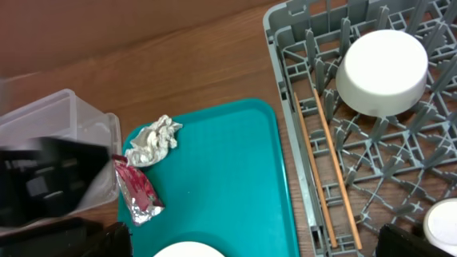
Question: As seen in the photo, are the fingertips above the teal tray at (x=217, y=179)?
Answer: No.

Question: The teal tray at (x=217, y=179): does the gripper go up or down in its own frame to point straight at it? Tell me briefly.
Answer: Move down.

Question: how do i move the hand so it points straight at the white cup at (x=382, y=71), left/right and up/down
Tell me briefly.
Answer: Just 161 mm right and 18 mm up.

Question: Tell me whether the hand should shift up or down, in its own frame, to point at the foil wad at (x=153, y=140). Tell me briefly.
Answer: Move the gripper down.

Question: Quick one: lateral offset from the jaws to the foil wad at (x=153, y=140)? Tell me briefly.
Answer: Something like 180 mm left.

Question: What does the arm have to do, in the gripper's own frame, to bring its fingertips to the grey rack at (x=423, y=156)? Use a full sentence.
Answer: The gripper should go 234 mm right, 94 mm down and 247 mm forward.

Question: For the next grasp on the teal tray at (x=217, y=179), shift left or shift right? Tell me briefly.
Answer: Left, as far as I can tell.

